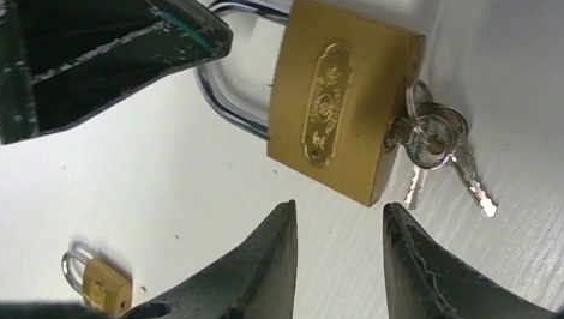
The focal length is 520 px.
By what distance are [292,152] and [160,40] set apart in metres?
0.064

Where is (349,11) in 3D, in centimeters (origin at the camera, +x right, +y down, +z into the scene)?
(2.5, -5.5, 18.9)

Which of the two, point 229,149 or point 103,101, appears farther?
point 229,149

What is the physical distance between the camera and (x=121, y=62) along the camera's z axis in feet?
0.595

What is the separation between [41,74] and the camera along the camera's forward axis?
0.159m

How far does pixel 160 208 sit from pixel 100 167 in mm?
50

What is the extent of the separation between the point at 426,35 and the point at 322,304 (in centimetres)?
13.0

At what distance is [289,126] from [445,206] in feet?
0.218

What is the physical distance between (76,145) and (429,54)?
227 millimetres

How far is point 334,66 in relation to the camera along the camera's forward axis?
0.183 metres

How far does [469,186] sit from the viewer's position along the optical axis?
0.589 feet

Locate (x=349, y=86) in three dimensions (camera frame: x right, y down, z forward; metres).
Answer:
(0.024, -0.025, 0.180)

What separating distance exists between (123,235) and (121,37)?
0.568 feet

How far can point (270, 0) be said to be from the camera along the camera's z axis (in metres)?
0.211

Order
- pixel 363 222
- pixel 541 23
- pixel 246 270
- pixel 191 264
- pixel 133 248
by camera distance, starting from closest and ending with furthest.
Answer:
pixel 246 270
pixel 541 23
pixel 363 222
pixel 191 264
pixel 133 248

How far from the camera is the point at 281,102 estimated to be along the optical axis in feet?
0.656

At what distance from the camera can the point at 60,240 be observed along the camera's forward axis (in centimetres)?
36.4

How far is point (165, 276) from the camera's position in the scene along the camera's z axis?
30.4cm

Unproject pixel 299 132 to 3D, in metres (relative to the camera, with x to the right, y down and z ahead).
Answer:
(0.007, -0.010, 0.200)

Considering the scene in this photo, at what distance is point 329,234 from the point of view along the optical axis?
0.736ft

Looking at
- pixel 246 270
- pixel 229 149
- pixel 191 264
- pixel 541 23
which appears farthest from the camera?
pixel 191 264

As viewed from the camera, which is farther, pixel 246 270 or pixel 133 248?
pixel 133 248

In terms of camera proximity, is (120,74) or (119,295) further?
(119,295)
